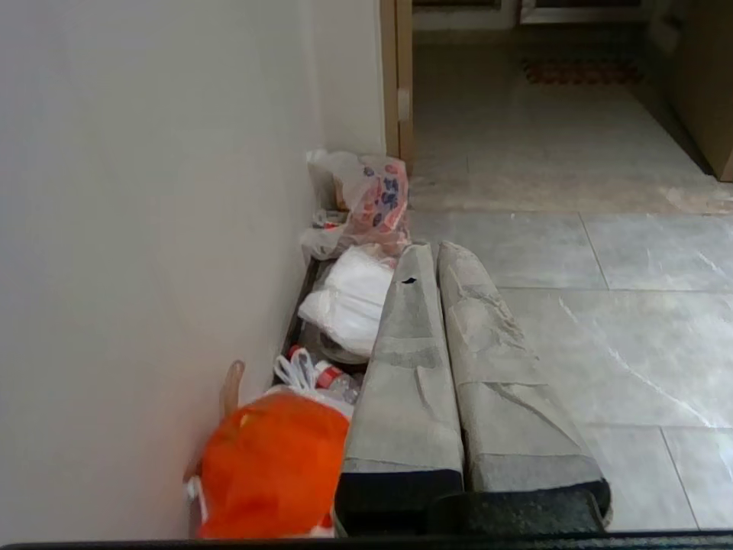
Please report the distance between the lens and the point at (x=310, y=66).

The depth is 124.1 cm.

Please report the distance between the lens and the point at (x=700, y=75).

The depth is 181.5 cm.

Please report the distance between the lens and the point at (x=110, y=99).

The depth is 48.7 cm.

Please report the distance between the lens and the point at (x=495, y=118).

The depth is 210.7 cm.

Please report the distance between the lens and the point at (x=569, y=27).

The depth is 283.5 cm.

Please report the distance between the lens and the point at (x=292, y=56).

The depth is 109.2 cm.

